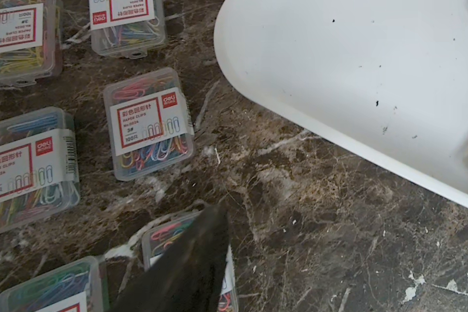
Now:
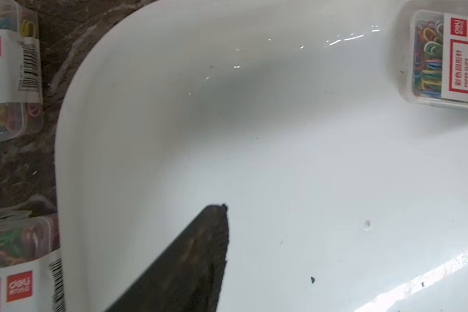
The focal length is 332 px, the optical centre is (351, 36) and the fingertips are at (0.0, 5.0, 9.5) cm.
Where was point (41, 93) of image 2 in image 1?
[192, 129]
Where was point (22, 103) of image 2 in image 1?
[190, 134]
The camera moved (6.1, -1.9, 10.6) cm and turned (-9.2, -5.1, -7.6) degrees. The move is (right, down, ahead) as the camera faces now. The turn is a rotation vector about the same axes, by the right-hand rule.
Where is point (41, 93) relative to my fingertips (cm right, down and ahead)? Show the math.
Same point in image 1: (192, 129)
Lens distortion: small
With the camera's turn undone = (192, 129) rotated by (9.2, 5.1, 7.6) degrees = (224, 53)
Parallax in x = 224 - 41 = 183 px
Pixels from centre = 224 - 351 = -127 px
Depth = (focal length * move right - pixels from centre * move ahead) / parallax = (332 * 6.1 - (-127) * 10.6) / 183 = (2025.2 - (-1346.2)) / 183 = 3371.4 / 183 = 18.4 cm
Right of the camera ≈ -17.2 cm
Down from the camera ≈ 3.0 cm
Offset = (right, down, depth) - fingertips = (-17.2, 3.0, 18.4) - (0.0, 5.0, 9.5) = (-17.2, -2.0, 8.9) cm
Would the fingertips close on that exact spot? no
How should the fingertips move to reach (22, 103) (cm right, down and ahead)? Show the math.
Same point in image 1: (190, 134)
Lens distortion: small
With the camera's turn undone = (190, 134) rotated by (9.2, 5.1, 7.6) degrees = (222, 57)
Parallax in x = 222 - 22 = 200 px
Pixels from centre = 222 - 351 = -129 px
Depth = (focal length * move right - pixels from centre * move ahead) / parallax = (332 * 6.1 - (-129) * 10.6) / 200 = (2025.2 - (-1367.4)) / 200 = 3392.6 / 200 = 17.0 cm
Right of the camera ≈ -16.9 cm
Down from the camera ≈ 3.2 cm
Offset = (right, down, depth) - fingertips = (-16.9, 3.2, 17.0) - (0.0, 5.0, 9.5) = (-16.9, -1.8, 7.5) cm
Would the fingertips close on that exact spot? no
